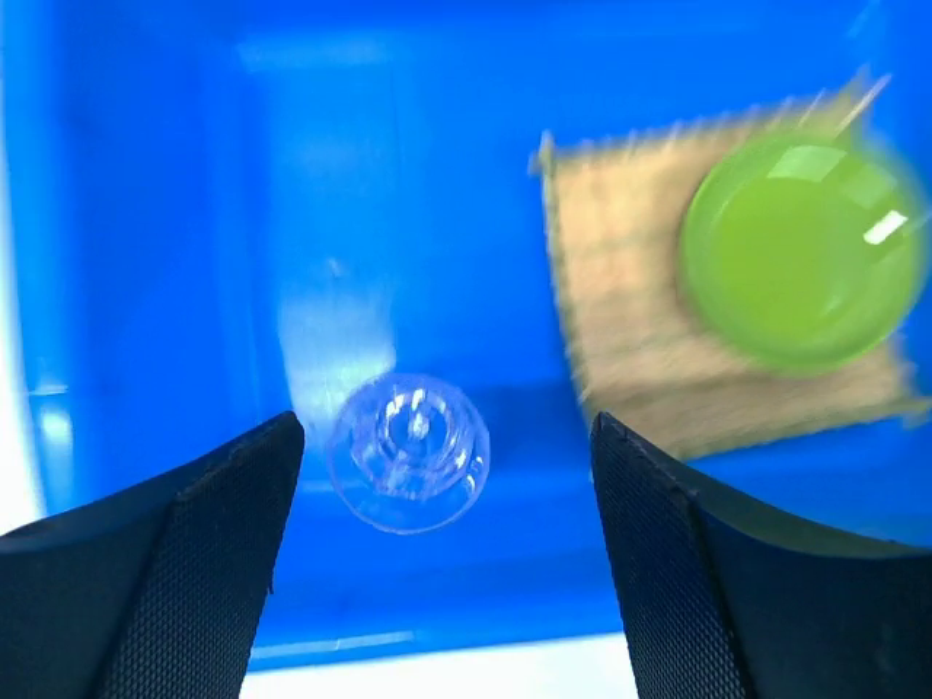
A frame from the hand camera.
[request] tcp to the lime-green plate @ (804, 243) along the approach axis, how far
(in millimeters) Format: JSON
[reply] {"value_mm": 202}
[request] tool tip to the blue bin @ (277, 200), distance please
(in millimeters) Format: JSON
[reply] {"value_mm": 276}
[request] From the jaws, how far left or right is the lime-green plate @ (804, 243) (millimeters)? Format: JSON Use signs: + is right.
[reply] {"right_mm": 218}
